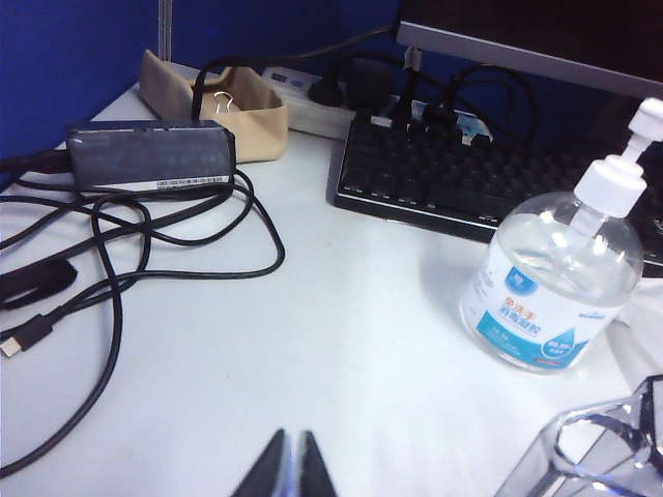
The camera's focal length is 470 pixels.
How much distance separates the camera from the keyboard located at (x=445, y=171)? Answer in a sentence. The distance between the lens and the keyboard located at (x=445, y=171) is 42.2 cm.
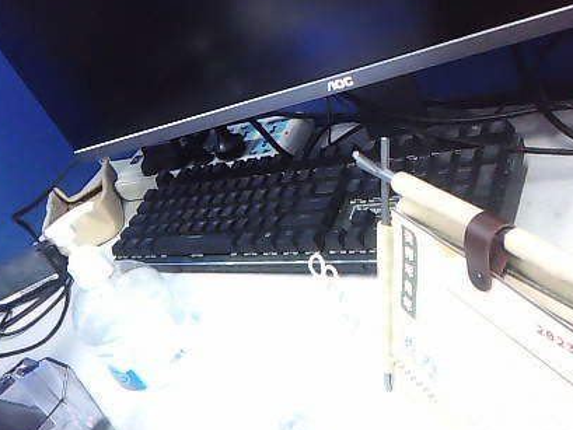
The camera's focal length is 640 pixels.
How much distance separates the camera from the spot at (x=77, y=307)? Answer in a sentence. The distance between the lens and the spot at (x=77, y=307) is 54.2 cm.
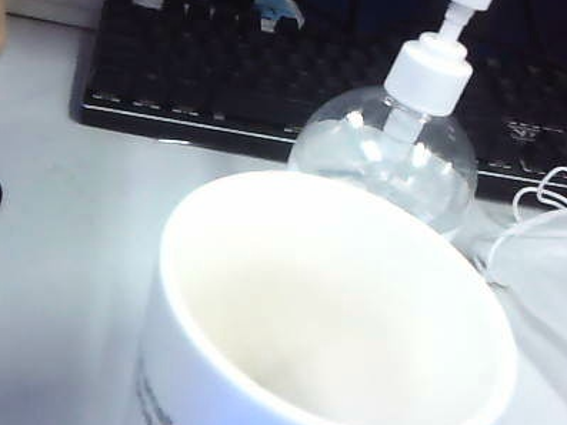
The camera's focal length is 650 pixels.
How much distance separates the camera from the spot at (x=47, y=39)? Answer in a sentence. The distance between the lens and the spot at (x=47, y=39) is 45.4 cm.
